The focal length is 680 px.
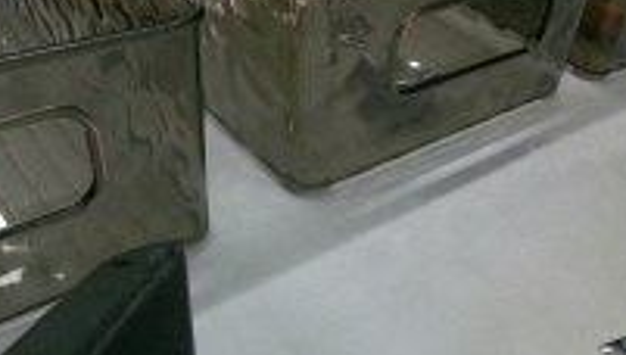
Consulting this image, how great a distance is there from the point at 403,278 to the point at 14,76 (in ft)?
0.396

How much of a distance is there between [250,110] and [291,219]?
0.043 meters

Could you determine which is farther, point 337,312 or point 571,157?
point 571,157

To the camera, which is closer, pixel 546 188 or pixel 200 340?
pixel 200 340

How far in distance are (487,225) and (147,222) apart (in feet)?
0.373

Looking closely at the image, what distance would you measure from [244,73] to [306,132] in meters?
0.033

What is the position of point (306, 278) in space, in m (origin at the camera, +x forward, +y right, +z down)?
(0.209, -0.002, 0.031)

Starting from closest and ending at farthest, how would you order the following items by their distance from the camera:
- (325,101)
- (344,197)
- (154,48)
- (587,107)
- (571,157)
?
1. (154,48)
2. (325,101)
3. (344,197)
4. (571,157)
5. (587,107)

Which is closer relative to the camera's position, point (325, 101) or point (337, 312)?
point (337, 312)

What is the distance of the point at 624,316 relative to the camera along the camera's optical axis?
0.201 m

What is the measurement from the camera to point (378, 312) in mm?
199

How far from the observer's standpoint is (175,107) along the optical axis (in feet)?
0.610

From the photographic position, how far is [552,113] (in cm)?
29.6

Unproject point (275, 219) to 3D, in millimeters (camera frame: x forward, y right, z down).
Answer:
(230, -12, 14)

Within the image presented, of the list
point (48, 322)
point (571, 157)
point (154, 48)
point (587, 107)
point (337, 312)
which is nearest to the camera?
point (48, 322)

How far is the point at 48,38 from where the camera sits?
30.2 cm

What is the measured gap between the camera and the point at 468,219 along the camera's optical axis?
9.26 inches

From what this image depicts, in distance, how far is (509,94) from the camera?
283 millimetres

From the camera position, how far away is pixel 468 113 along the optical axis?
27.2 cm

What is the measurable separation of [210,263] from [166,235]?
0.016m

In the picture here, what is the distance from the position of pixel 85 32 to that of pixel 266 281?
119 mm

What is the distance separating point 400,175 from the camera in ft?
0.832

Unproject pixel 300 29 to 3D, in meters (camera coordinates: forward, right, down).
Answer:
(0.203, -0.003, -0.043)
